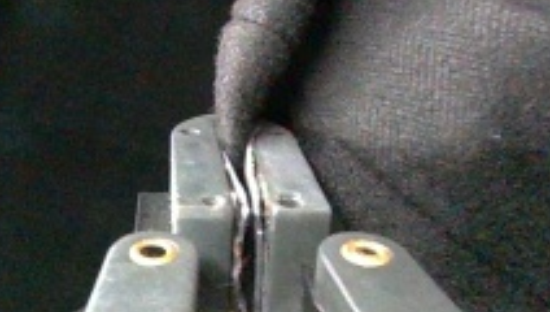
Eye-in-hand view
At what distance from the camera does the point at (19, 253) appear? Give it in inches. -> Roughly 44.9 in.
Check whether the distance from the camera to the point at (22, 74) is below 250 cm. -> Yes
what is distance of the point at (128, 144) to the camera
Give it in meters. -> Approximately 1.169 m.
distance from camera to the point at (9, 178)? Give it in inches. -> The point at (9, 178) sits about 42.7 in away.
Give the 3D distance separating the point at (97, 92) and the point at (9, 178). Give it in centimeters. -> roughly 25.2 cm
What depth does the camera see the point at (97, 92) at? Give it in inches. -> About 43.8 in from the camera.
